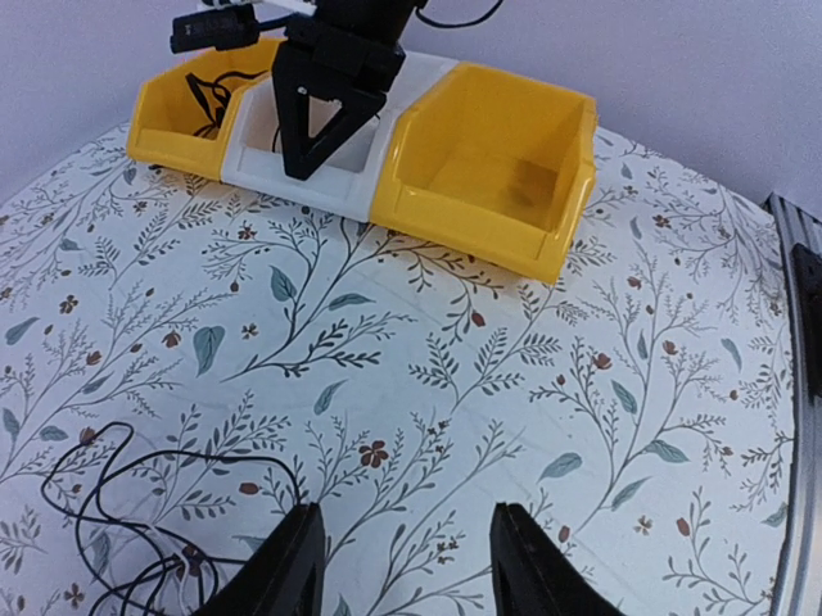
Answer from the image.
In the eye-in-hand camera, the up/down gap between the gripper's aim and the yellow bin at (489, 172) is 3.3 centimetres up.
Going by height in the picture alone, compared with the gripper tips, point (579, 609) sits lower.
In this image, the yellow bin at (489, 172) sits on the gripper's right.
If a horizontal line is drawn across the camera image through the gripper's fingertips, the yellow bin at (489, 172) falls above it.
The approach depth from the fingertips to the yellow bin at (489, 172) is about 30.7 centimetres.
